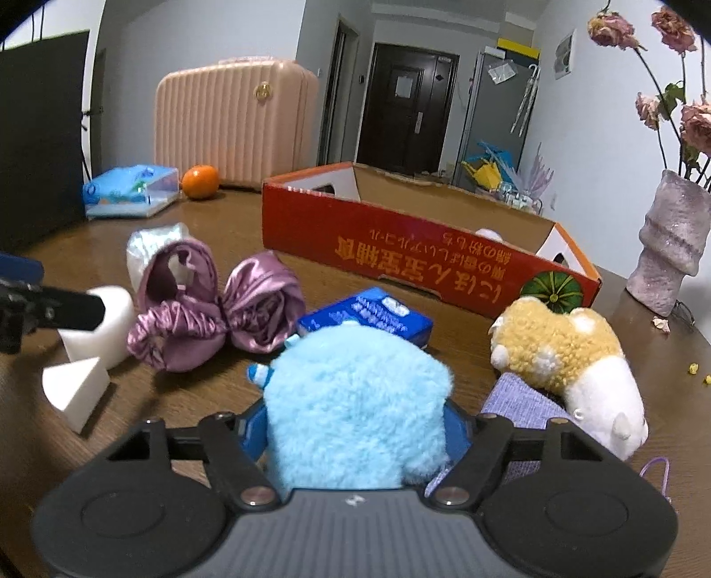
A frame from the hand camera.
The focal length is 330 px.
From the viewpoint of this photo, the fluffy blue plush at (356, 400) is 4.5 inches away.
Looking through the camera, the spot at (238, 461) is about 2.7 inches away.
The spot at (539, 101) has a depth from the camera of 76.8 inches.
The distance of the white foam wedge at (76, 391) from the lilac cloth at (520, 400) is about 9.3 inches.
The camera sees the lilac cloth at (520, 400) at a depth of 6.1 inches.
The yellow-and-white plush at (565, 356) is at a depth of 7.2 inches.
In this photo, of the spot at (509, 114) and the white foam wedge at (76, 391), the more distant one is the spot at (509, 114).
